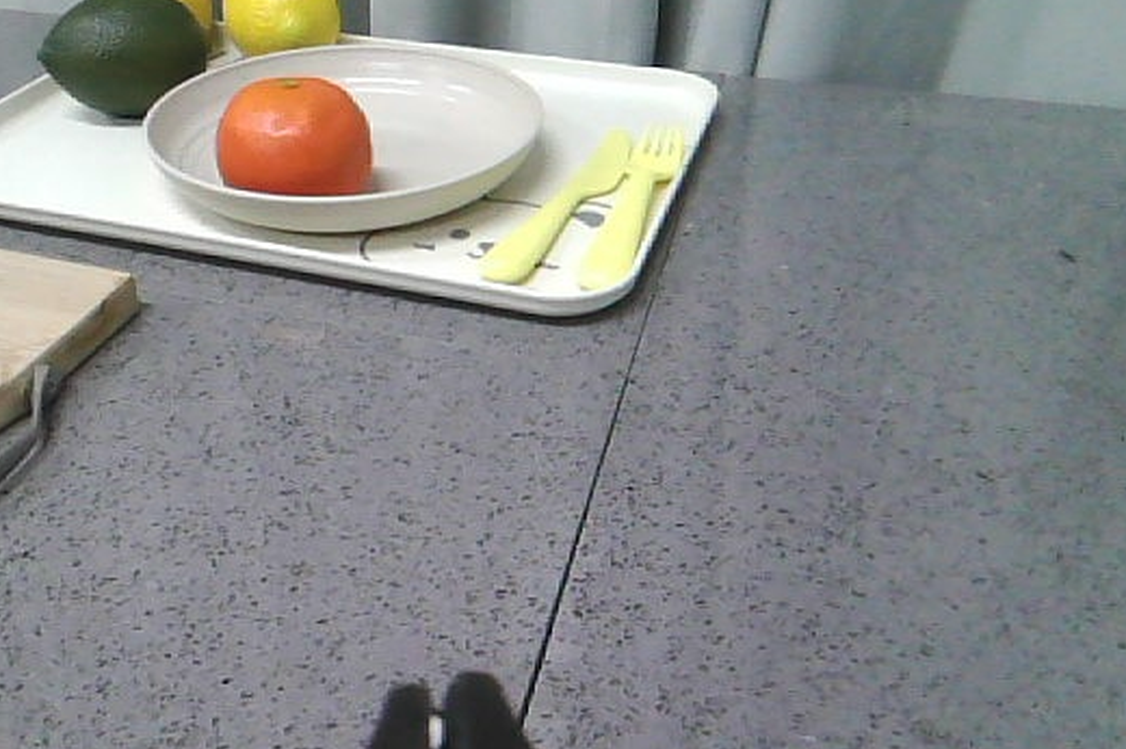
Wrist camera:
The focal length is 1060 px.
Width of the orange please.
6.8 cm.
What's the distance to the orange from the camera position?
46.7 cm.
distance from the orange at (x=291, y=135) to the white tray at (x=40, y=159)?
18.0 cm.
